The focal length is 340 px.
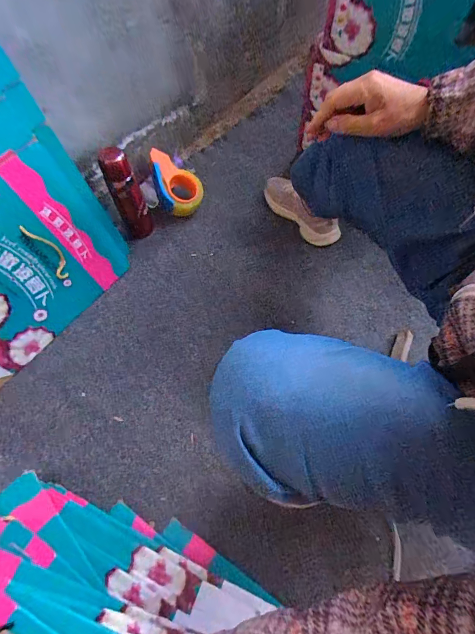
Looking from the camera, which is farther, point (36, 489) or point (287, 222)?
point (287, 222)

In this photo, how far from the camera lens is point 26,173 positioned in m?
0.618

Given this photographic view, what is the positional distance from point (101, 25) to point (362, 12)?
1.740 feet

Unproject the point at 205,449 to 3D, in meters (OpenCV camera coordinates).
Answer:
(-0.062, 0.261, 0.667)

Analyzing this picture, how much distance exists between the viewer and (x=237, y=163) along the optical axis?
1.121m

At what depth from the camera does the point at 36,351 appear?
774 millimetres

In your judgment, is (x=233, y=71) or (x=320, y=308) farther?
(x=233, y=71)

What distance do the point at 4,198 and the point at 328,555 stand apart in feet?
2.764

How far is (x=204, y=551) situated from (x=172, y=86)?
113.3 centimetres

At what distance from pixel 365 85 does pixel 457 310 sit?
26.6 centimetres

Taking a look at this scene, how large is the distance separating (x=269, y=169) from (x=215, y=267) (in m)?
0.511

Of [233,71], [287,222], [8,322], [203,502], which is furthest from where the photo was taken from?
[233,71]

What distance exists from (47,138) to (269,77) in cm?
90.6

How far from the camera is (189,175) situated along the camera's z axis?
939 mm

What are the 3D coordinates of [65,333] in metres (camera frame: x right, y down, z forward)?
(-0.405, 0.038, 0.801)

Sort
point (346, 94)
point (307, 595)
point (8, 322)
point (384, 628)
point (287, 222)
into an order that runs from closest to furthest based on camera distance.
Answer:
point (384, 628), point (346, 94), point (307, 595), point (8, 322), point (287, 222)

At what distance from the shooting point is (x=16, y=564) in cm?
45.1

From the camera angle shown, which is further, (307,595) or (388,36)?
(388,36)

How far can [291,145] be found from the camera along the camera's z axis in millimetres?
1094

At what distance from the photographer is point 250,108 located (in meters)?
1.213

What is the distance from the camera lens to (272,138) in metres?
1.089

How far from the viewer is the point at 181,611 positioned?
0.500m

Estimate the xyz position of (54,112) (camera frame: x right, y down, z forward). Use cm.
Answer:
(-41.9, -46.7, 77.4)
